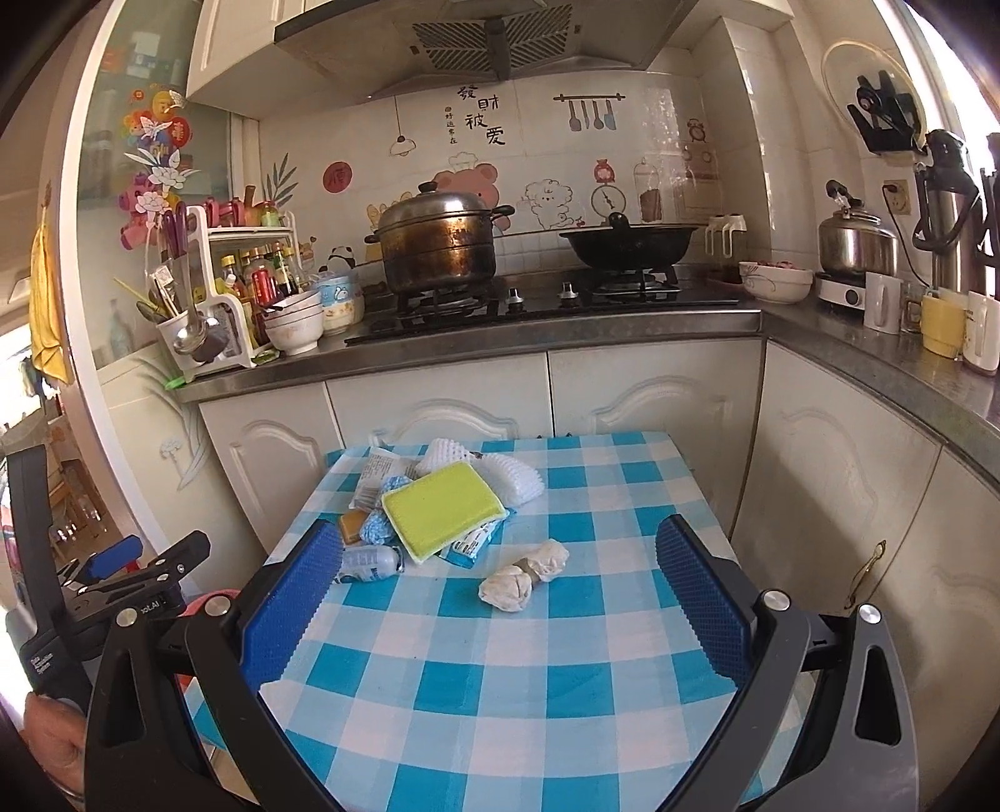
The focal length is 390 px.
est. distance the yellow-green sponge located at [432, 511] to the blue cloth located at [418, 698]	8.6 inches
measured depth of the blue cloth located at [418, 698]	10.3 inches
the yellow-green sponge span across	3.3 inches
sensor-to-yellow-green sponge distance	17.2 inches
